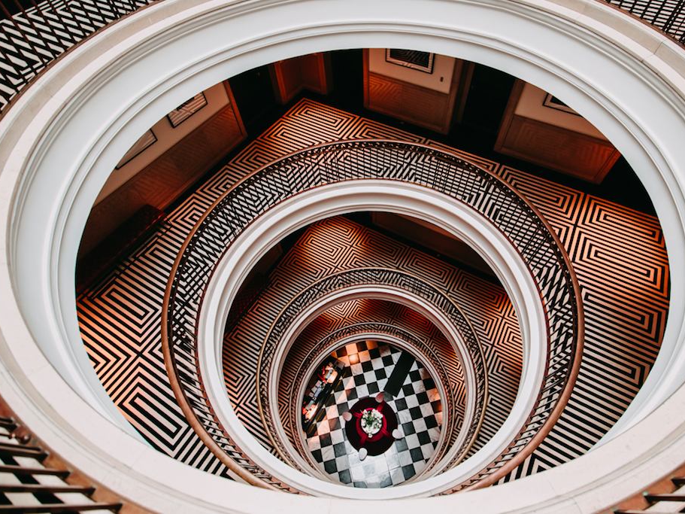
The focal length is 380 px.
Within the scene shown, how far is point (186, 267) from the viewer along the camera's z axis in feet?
20.1

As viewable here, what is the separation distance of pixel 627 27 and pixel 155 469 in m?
6.24

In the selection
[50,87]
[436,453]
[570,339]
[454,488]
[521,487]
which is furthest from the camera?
[436,453]

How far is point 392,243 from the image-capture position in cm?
1050

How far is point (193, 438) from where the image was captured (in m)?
5.30

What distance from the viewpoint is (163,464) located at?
2.23m

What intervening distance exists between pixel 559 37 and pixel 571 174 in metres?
3.89

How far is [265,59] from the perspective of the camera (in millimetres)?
6112

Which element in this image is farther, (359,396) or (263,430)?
(359,396)

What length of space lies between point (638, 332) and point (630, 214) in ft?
9.28

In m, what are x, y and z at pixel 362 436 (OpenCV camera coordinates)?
(0.56, 4.83, 10.10)

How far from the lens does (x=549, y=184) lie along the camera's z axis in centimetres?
790

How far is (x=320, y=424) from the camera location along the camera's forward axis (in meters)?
10.7

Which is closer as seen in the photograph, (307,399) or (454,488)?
(454,488)

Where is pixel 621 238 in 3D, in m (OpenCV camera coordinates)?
(5.36, -0.34, 6.93)

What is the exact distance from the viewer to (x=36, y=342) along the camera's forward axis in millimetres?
2719

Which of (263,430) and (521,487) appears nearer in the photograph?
(521,487)

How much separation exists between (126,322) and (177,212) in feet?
8.52

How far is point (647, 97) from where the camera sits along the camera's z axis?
410 centimetres

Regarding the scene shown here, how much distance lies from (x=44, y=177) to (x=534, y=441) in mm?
5179

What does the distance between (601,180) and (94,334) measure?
10031mm

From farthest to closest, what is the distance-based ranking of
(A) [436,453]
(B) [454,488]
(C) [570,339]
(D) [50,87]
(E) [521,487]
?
(A) [436,453] > (C) [570,339] > (D) [50,87] > (B) [454,488] > (E) [521,487]

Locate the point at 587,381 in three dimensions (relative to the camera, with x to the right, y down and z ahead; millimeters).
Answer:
(3418, 1740, 5052)
